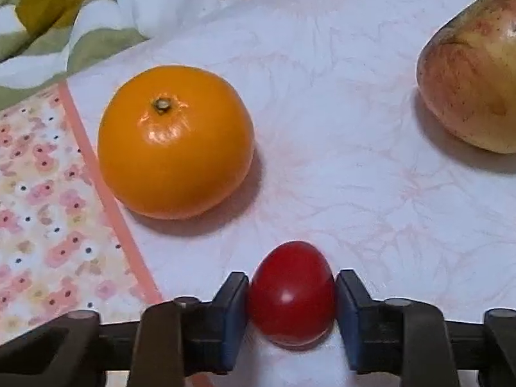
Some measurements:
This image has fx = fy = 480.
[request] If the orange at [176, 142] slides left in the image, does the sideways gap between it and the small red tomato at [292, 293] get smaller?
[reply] no
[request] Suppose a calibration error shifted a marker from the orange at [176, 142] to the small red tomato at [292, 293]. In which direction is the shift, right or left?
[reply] right
